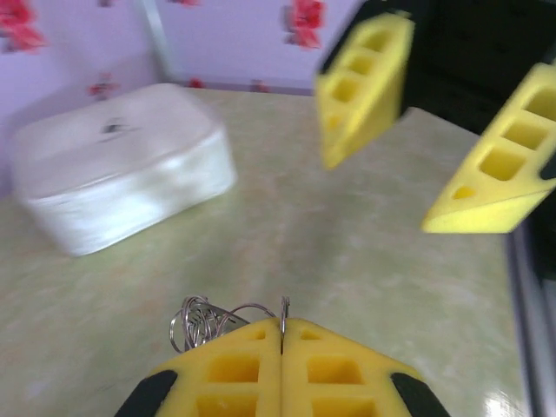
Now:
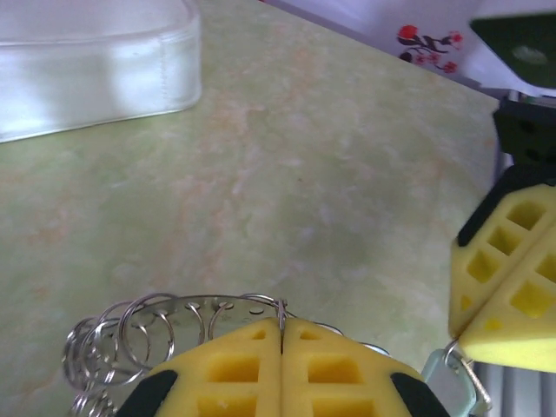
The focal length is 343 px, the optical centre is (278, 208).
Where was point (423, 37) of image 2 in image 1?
hidden
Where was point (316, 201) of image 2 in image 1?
[345, 233]
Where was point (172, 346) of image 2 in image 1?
hidden
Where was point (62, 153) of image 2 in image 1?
[145, 245]
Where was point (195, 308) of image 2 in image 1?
hidden
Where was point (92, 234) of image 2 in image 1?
[180, 297]
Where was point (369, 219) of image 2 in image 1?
[393, 236]
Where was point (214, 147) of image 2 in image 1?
[254, 212]
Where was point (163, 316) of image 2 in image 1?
hidden
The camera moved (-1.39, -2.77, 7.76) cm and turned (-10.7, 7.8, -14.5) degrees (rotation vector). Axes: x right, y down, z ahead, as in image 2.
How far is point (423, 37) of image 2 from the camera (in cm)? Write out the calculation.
In image 1: hidden, so can't triangulate
Depth by eye: about 57.1 cm
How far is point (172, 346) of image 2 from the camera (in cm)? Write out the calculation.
In image 1: hidden, so can't triangulate
Depth by eye: about 23.9 cm
